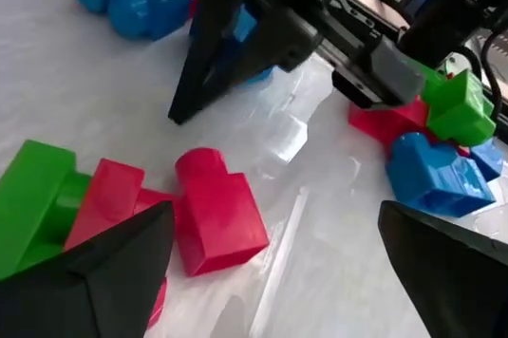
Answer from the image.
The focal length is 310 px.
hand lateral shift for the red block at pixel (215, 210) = 2.5 cm to the left
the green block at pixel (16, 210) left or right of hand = left
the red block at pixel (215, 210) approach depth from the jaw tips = 2.5 cm
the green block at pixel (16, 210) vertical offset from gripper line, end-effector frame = 0.5 cm up
